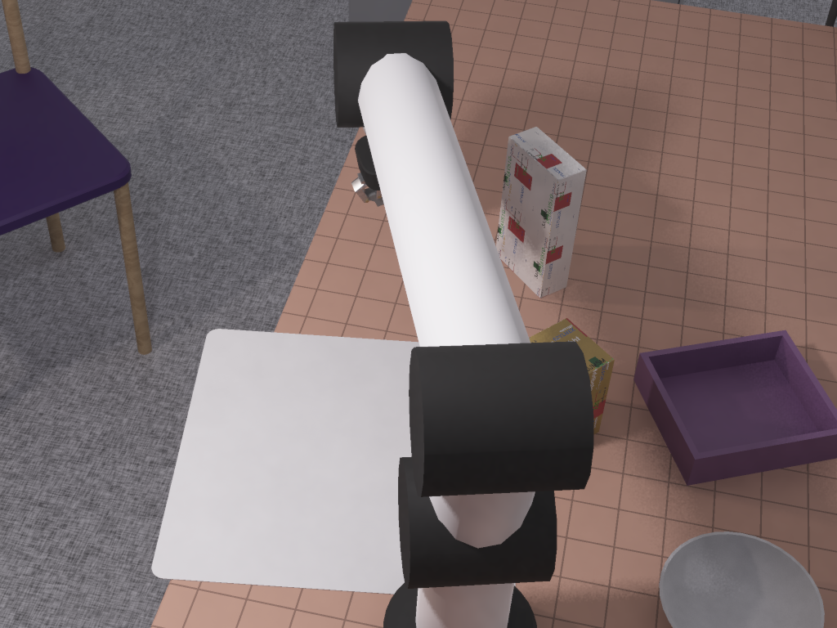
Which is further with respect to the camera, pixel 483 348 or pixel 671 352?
pixel 671 352

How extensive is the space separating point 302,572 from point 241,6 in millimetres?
2612

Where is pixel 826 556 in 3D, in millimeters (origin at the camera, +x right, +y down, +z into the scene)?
(402, 239, 1264)

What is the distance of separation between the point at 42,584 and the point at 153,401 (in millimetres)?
443

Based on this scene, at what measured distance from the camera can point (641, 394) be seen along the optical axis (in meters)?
1.408

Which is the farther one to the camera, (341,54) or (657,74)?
(657,74)

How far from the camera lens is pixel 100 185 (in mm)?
2254

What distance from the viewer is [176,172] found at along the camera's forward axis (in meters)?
3.019

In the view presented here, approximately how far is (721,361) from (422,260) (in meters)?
0.550

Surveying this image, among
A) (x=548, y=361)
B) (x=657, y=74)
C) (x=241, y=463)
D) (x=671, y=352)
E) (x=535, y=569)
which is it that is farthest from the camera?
(x=657, y=74)

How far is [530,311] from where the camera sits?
4.904ft

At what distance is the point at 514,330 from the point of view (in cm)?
92.9

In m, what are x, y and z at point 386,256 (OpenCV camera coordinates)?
(-0.039, -0.070, 1.553)

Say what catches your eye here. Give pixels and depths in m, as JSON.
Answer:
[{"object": "box", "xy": [539, 211], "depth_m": 1.442}]

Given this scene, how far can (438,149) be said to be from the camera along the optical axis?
1118 millimetres

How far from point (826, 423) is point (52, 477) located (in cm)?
150.3

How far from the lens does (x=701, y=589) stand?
1.224 metres

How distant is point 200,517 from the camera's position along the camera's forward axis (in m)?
1.263
